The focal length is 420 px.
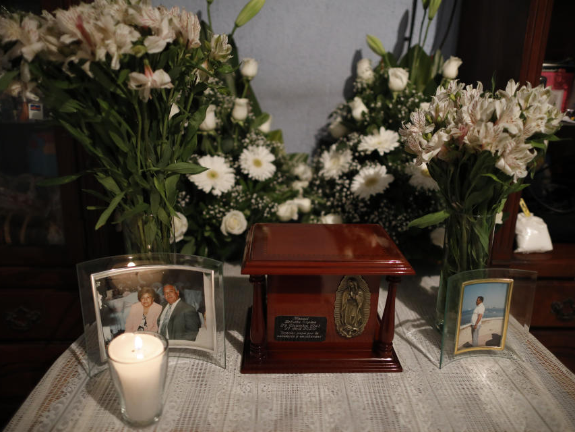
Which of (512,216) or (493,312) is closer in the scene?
(493,312)

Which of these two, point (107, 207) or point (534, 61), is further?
point (534, 61)

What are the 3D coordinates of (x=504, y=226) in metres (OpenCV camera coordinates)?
(0.58, 0.03, 1.11)

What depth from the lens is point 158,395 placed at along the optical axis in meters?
0.70

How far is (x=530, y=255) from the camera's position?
1178mm

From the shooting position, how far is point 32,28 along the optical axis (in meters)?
0.65

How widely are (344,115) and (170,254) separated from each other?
846mm

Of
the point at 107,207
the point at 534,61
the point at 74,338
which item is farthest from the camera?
the point at 74,338

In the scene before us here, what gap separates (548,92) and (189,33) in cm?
66

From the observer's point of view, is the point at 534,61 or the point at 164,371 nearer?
the point at 164,371

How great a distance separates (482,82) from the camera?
1219 mm

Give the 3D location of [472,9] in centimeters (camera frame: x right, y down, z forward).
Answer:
(57, -64, 130)

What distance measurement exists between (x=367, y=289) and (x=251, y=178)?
1.83 ft

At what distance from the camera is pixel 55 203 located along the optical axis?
1125 millimetres

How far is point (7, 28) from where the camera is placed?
0.65 meters

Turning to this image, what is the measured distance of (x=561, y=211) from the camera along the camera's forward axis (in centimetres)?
133

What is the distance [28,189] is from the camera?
3.73ft

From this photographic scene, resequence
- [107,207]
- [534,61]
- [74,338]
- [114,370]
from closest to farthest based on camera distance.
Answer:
[114,370] < [107,207] < [534,61] < [74,338]

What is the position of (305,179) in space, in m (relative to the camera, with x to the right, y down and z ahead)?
(0.06, -0.12, 1.42)

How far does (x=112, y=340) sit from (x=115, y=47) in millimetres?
498

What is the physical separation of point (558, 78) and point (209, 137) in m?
1.04

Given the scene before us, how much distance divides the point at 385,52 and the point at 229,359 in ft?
3.44

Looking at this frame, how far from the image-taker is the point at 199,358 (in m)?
0.87
